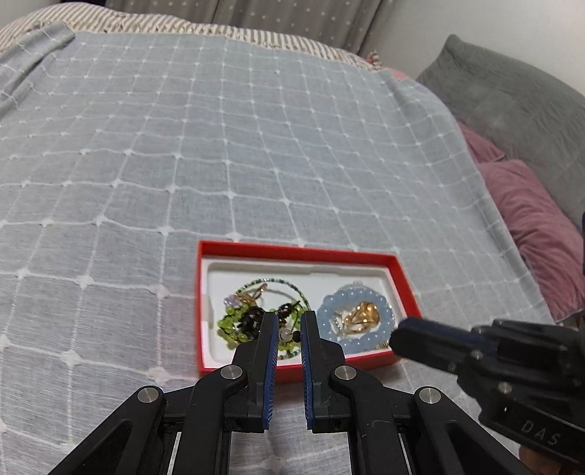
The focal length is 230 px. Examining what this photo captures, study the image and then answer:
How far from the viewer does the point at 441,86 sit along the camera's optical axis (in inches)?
38.40

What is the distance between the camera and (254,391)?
2.67 inches

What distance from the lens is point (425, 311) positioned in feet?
0.902

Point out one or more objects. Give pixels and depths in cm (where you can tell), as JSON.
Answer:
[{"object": "grey checked bedspread", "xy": [182, 147], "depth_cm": 33.6}, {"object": "gold ring", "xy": [362, 315]}, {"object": "pale blue bead bracelet", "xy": [330, 310]}, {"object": "green bead bracelet", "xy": [227, 322]}, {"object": "red box", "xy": [292, 253], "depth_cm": 19.9}]

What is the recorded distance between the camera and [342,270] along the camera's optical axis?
0.218 m

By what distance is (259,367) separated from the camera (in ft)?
0.251

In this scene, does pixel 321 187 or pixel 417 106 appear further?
pixel 417 106

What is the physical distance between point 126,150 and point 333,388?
368mm

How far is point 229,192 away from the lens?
30.4 cm

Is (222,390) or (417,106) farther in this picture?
(417,106)

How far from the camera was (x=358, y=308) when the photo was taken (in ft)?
0.657

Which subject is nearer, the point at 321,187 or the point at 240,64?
the point at 321,187

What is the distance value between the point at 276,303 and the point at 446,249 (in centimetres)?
33.0

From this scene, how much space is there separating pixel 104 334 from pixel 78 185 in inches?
7.44

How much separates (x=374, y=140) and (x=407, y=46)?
4.317ft

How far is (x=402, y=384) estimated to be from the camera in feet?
0.670

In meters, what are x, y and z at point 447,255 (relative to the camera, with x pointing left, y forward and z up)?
(-0.245, 0.370, -0.018)

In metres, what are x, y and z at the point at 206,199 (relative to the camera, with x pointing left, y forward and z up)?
(0.097, 0.282, 0.050)
